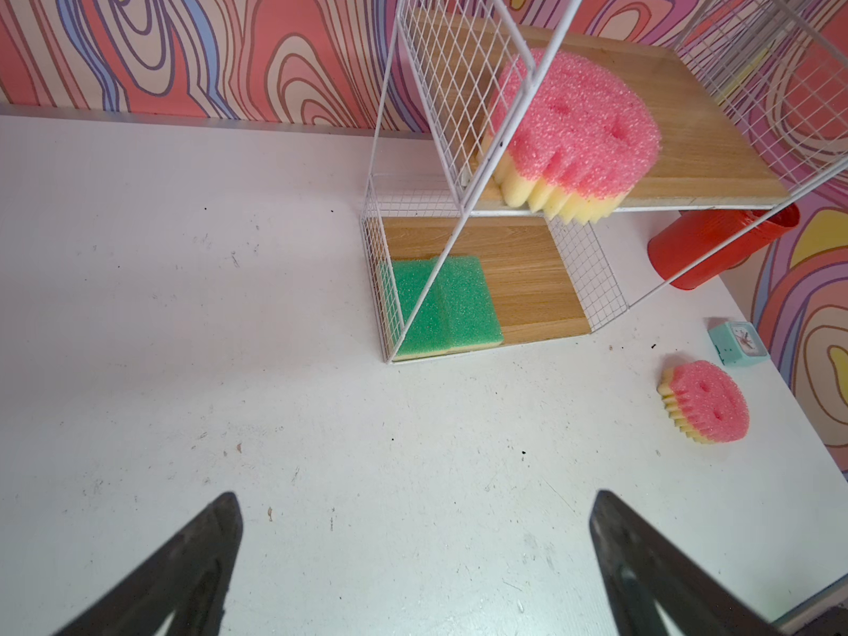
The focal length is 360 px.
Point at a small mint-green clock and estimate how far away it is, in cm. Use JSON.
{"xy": [742, 350], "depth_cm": 52.7}
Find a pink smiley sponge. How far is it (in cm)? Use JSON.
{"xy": [703, 398], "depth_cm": 45.8}
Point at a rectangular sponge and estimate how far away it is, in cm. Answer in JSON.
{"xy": [456, 323], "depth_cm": 41.9}
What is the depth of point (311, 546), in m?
0.32
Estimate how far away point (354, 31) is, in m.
0.48
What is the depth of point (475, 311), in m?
0.43
